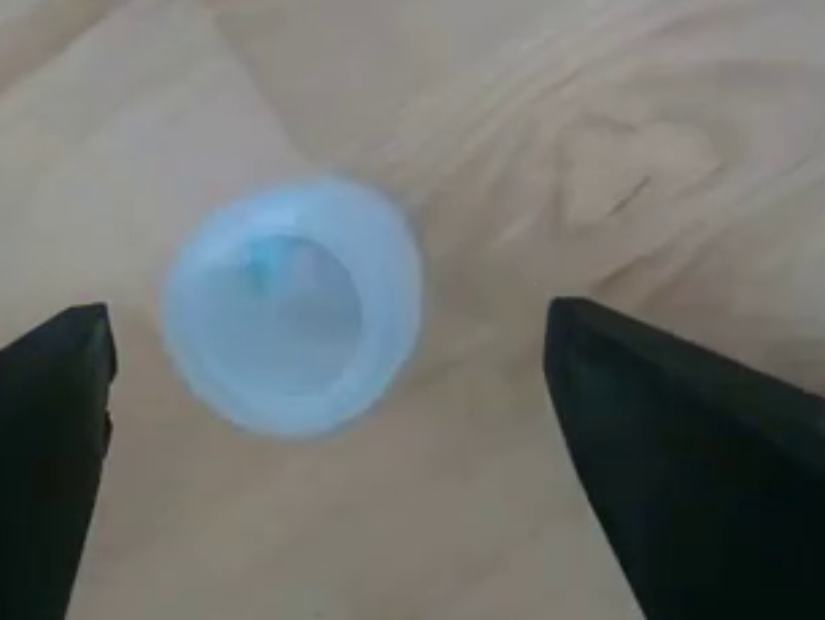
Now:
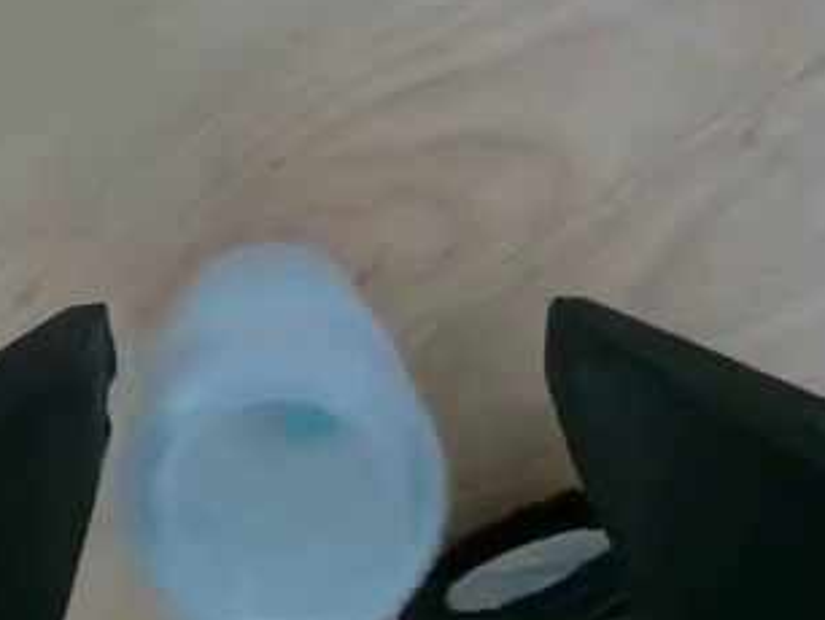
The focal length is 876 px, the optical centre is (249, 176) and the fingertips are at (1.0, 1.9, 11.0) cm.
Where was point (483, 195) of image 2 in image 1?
[754, 119]
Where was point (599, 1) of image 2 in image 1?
out of view
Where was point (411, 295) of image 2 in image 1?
[682, 204]
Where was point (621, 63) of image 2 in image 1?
out of view
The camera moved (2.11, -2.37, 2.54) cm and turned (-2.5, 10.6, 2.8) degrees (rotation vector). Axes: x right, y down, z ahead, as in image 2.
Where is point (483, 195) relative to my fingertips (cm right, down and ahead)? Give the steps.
Same point in image 1: (754, 119)
Lens distortion: small
Without the rotation = (754, 119) rotated by (2.5, -10.6, -2.8) degrees = (555, 68)
Shift in y = 68 - 195 = -127 px
Pixels from centre = 68 - 176 = -108 px
Depth = (focal length * move down - pixels from centre * move ahead) / shift = (876 * (-2.37) - (-108) * 2.54) / (-127) = (-2076.12 - (-274.32)) / (-127) = -1801.8 / (-127) = 14.2 cm
Right of the camera = (x - centre x) * depth / focal length = (483 - 249) * 14.2 / 876 = 3.8 cm
Down from the camera = (y - centre y) * depth / focal length = (195 - 176) * 14.2 / 876 = 0.3 cm
From the fingertips = (right, down, depth) - fingertips = (3.8, 0.3, 14.2) - (1.0, 1.9, 11.0) = (2.8, -1.6, 3.2) cm
Between the fingers? no
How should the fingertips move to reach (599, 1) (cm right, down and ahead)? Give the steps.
Same point in image 1: out of view, so can't triangulate
Depth by eye ≈ 13.8 cm
Right of the camera = (x - centre x) * depth / focal length = (599 - 249) * 13.8 / 876 = 5.5 cm
Down from the camera = (y - centre y) * depth / focal length = (1 - 176) * 13.8 / 876 = -2.8 cm
From the fingertips = (right, down, depth) - fingertips = (5.5, -2.8, 13.8) - (1.0, 1.9, 11.0) = (4.5, -4.7, 2.8) cm
Between the fingers? no
